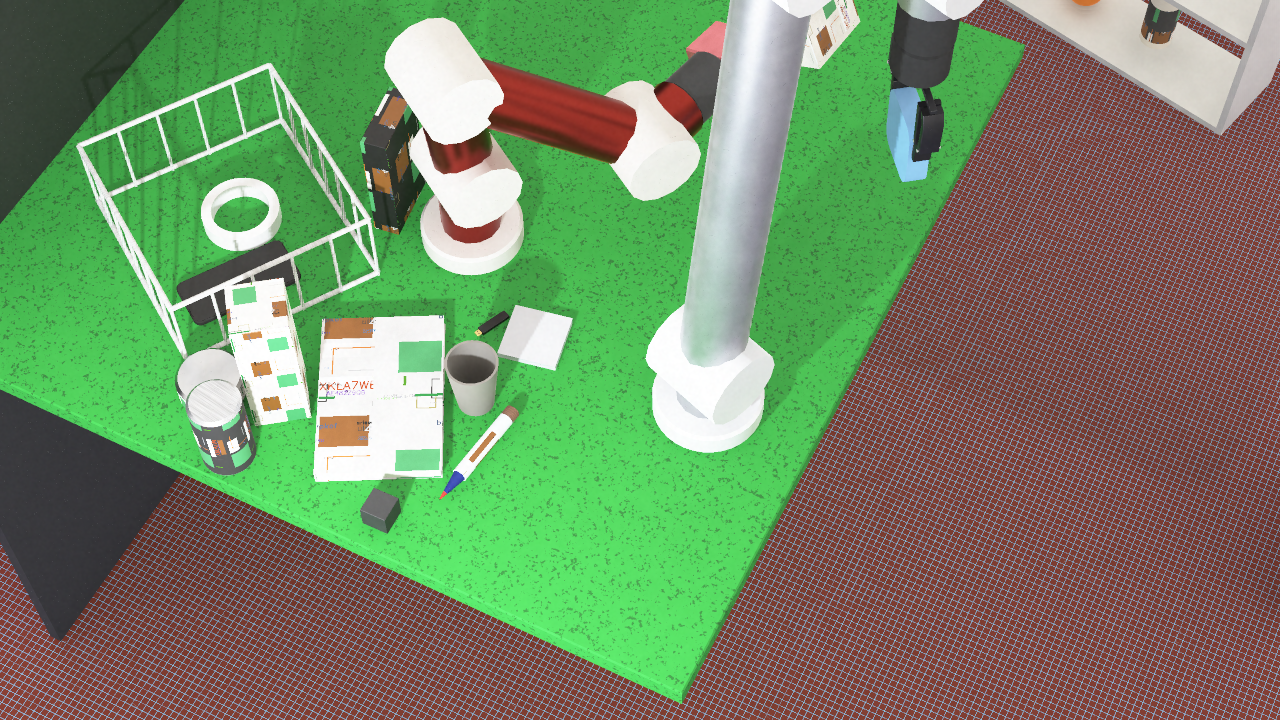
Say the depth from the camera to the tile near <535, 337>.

2.67 meters

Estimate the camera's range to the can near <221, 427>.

2.47 meters

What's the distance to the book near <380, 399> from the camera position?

2.60 meters

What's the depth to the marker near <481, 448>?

2.57 meters

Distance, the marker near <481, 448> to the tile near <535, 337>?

0.18 meters

